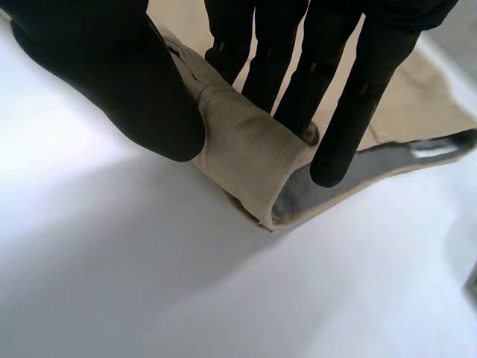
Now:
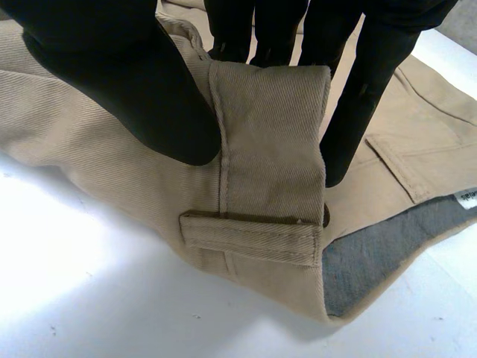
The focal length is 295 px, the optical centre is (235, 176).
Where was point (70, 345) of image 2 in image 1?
out of view
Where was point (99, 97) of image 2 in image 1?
on the gripper
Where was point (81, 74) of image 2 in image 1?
on the gripper
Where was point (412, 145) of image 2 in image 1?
hidden
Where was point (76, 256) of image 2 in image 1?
out of view
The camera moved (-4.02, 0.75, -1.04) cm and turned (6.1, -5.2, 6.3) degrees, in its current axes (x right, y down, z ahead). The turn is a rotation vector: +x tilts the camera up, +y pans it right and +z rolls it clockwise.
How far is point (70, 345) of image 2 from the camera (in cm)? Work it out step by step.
In image 1: out of view, so can't triangulate
Depth: about 10.7 cm
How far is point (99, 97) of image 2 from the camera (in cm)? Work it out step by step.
In image 1: it moves with the camera, so can't triangulate
Depth: about 6.8 cm
